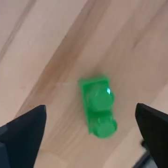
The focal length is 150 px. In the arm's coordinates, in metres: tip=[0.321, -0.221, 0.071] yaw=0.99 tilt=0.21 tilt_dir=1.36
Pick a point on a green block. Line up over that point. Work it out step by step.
Green block: at (98, 107)
Spot straight below the gripper: (72, 84)
Error right in the picture ≈ 0.021 m
Error up in the picture ≈ -0.016 m
Picture right, in the arm's axes = (cos(yaw), sin(yaw)) = (cos(0.99), sin(0.99)) = (0.549, 0.836)
Picture up, in the arm's axes = (-sin(yaw), cos(yaw)) = (-0.836, 0.549)
Move = error right * picture right + error up * picture up = 0.021 * (0.549, 0.836) + (-0.016) * (-0.836, 0.549) = (0.025, 0.009) m
Goal = tip + move = (0.321, -0.221) + (0.025, 0.009) = (0.346, -0.212) m
Length of the move = sqrt(0.025^2 + 0.009^2) = 0.027 m
Lined up before moving (within 0.02 m)? 0.027 >= 0.02, so no
